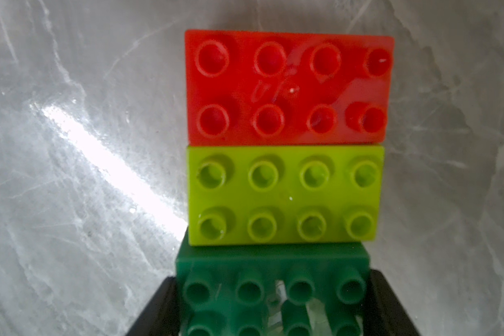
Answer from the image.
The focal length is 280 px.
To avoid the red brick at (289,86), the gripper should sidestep left.
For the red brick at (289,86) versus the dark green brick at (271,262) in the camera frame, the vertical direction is up.
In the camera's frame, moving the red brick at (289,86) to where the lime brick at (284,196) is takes 0.1 centimetres to the left, 3.2 centimetres down and 0.6 centimetres forward.
